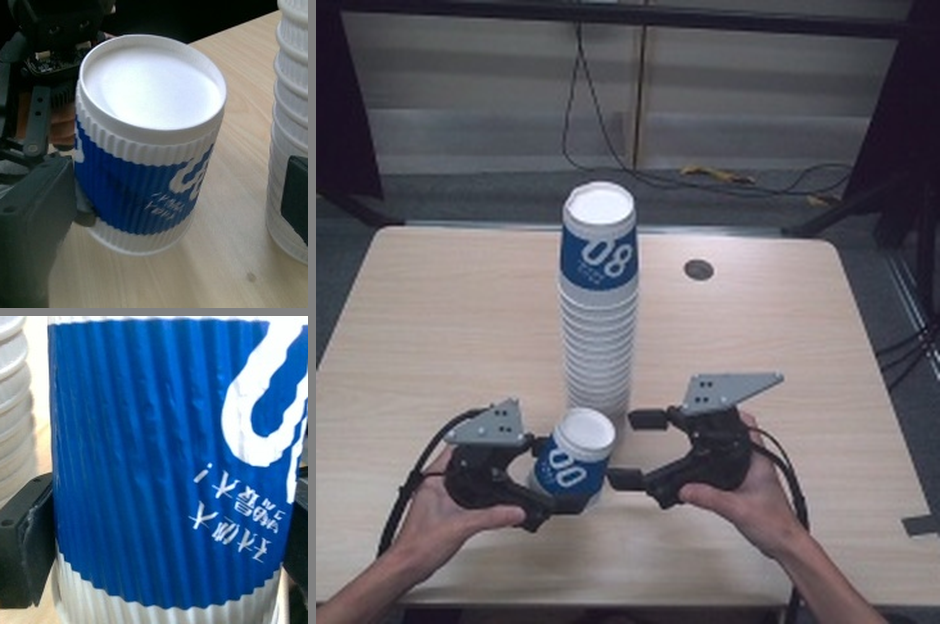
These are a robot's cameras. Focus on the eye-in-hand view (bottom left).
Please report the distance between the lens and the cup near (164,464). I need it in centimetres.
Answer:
5.1
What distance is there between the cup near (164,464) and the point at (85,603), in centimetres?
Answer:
4.0
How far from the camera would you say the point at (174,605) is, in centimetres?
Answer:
6.0
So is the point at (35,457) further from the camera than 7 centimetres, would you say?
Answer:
yes
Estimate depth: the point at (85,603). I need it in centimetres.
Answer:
6.5
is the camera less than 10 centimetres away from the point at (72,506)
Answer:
yes
